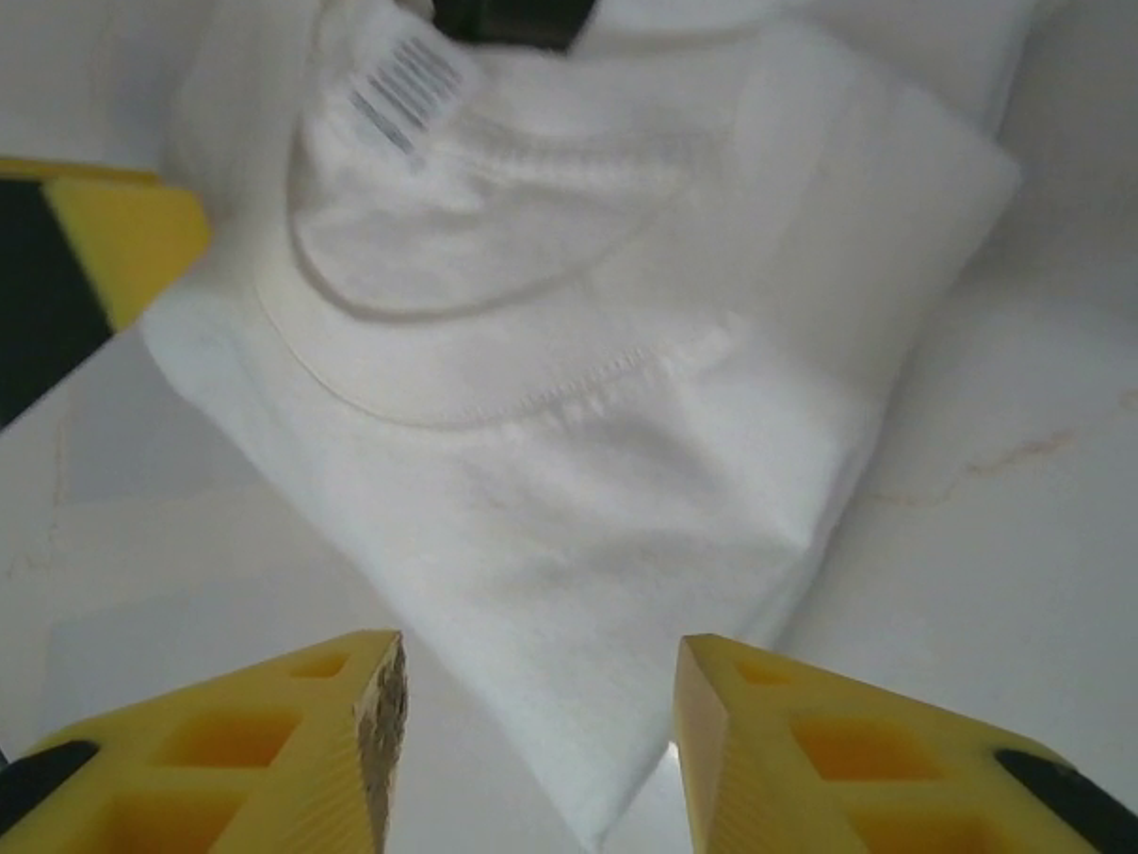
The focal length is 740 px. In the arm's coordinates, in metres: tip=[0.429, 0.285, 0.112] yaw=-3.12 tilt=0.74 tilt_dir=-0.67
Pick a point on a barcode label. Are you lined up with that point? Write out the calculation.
Barcode label: at (406, 78)
Spot straight below the gripper: (726, 568)
Gap right in the picture: about -0.066 m
Gap up in the picture: about 0.103 m
Picture right, in the arm's axes = (cos(yaw), sin(yaw)) = (cos(-3.12), sin(-3.12)) = (-1.000, -0.022)
Picture up, in the arm's axes = (-sin(yaw), cos(yaw)) = (0.022, -1.000)
Move = gap right * picture right + gap up * picture up = -0.066 * (-1.000, -0.022) + 0.103 * (0.022, -1.000) = (0.068, -0.102) m
Target = tip + move = (0.429, 0.285) + (0.068, -0.102) = (0.497, 0.183) m
Distance to move = sqrt(0.068^2 + (-0.102)^2) = 0.123 m
Lined up (within 0.02 m)? 0.123 >= 0.02, so no
